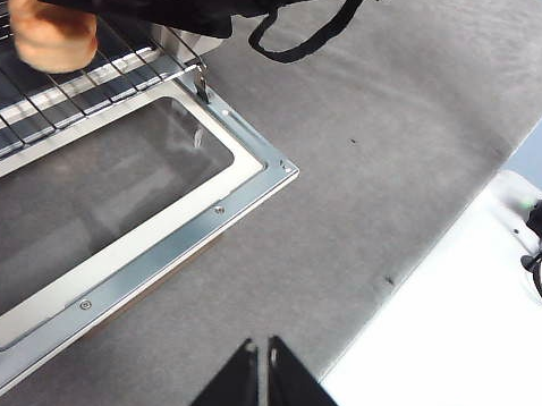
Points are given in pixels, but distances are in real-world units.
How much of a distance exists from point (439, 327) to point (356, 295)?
0.08 meters

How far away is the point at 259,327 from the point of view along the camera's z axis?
1.302 ft

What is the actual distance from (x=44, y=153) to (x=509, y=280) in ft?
1.41

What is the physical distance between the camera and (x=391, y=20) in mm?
687

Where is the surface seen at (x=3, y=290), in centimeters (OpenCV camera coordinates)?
(-18.7, 6.2, 35.8)

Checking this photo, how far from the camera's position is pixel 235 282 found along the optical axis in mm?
413

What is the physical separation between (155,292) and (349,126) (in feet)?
0.93

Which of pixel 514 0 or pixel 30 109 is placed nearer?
pixel 30 109

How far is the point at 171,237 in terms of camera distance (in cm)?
37.0

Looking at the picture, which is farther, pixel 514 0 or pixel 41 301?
pixel 514 0

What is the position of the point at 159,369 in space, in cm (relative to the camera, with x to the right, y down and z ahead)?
(-7.9, 11.7, 35.7)

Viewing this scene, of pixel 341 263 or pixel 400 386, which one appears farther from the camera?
pixel 341 263

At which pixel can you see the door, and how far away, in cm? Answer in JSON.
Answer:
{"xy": [265, 172], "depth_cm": 43.2}

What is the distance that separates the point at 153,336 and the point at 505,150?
1.492 feet

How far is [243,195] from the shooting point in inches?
16.16

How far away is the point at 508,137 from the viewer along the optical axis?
62.1 cm

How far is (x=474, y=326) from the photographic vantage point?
45.5 centimetres

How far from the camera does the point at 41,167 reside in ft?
1.39
